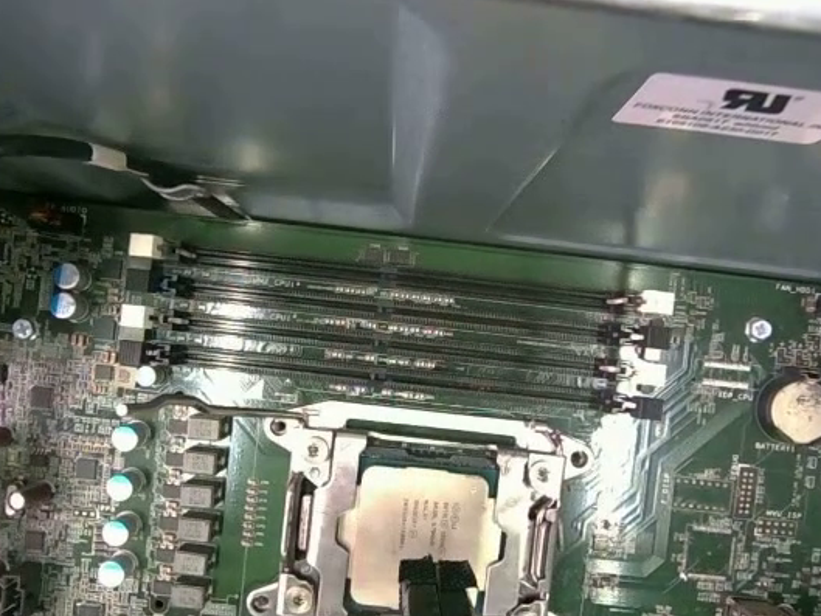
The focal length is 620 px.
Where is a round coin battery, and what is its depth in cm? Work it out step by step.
Location: (798, 408)
Endpoints: (785, 439), (806, 372)
Size in the image = √((806 - 785)² + (439 - 372)²) = 70 px
Physical size ≈ 2.2 cm
Depth = focal length · physical size / size in the image = 620 · 2.2 / 70 = 19.5 cm
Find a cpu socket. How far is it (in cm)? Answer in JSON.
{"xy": [314, 514], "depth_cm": 18.8}
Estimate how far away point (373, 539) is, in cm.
18.7
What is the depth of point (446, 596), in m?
0.136
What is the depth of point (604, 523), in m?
0.196
